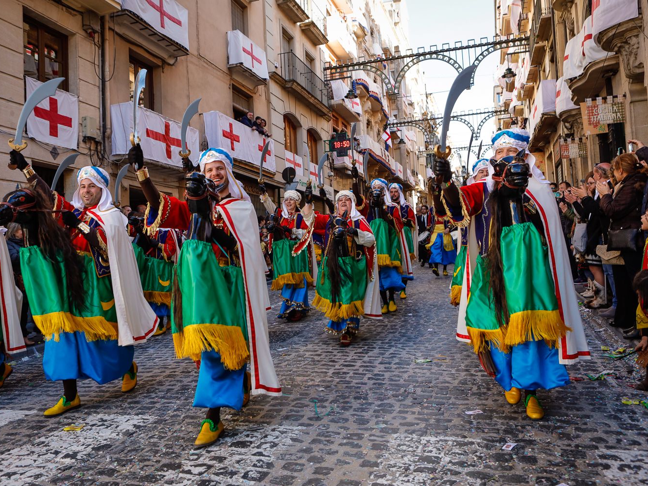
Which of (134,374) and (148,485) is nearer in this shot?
(148,485)

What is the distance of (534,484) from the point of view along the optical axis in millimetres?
2511

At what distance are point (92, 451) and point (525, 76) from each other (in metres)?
25.9

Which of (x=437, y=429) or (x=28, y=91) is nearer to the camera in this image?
(x=437, y=429)

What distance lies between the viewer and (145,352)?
619cm

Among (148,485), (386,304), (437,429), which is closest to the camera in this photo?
(148,485)

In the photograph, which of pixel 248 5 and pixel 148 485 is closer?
pixel 148 485

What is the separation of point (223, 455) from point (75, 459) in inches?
34.8

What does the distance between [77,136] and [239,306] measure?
8.66m

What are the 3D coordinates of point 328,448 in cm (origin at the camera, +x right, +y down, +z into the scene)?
(3, 121, 303)

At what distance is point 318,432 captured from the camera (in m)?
3.30

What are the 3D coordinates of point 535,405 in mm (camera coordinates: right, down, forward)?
(1389, 1066, 3421)

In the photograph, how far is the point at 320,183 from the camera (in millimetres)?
8532

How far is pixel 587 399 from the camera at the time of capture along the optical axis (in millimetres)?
3735

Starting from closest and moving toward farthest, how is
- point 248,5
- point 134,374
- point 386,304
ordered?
point 134,374 → point 386,304 → point 248,5

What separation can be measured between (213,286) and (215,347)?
1.30ft

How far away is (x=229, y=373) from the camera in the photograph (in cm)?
334

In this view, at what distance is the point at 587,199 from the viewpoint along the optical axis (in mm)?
6028

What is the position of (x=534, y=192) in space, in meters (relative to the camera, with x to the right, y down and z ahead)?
(1.49, -0.36, 3.70)

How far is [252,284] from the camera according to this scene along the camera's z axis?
352cm

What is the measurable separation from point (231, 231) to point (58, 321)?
1.60 metres

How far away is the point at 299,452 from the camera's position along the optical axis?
299 cm

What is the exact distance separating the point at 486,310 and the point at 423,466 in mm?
1338
